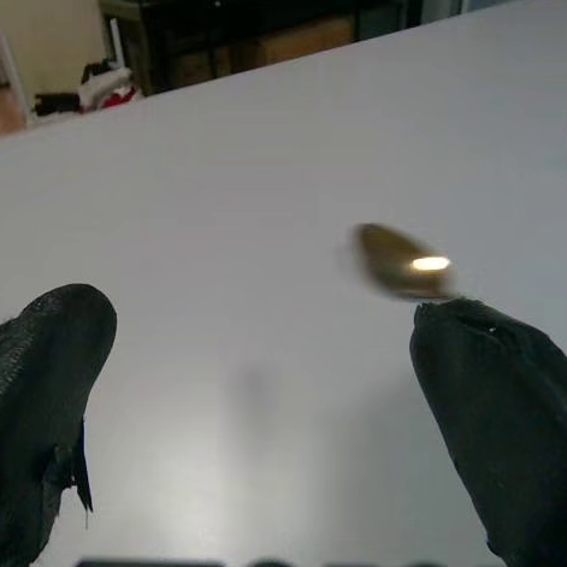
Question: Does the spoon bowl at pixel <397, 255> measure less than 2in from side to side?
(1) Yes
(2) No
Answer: 1

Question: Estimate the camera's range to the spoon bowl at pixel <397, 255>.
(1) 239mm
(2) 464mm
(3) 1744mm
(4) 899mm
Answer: 1

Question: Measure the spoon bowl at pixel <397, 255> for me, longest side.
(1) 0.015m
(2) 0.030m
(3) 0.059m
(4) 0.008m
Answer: 3

